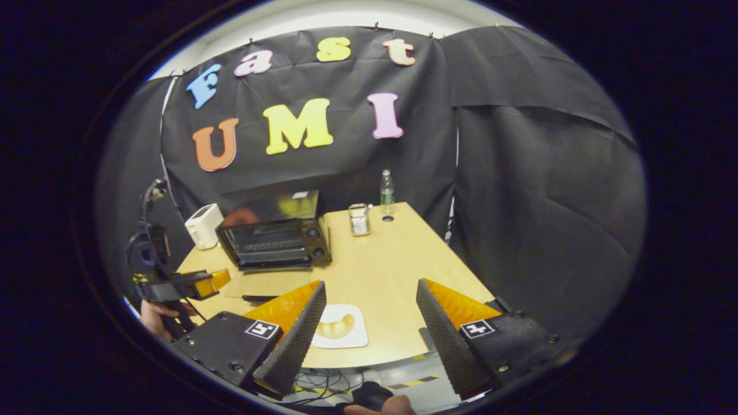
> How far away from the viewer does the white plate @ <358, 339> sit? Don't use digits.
Thirty-two centimetres.
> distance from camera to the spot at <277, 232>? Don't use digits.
Fifty-six centimetres.
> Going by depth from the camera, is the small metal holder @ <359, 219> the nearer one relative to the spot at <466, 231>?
Yes.
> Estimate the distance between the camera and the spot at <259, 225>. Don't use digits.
Forty-seven centimetres.
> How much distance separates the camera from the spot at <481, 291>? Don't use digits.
Thirty-nine centimetres.
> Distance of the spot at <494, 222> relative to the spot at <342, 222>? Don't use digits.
Seventy-nine centimetres.
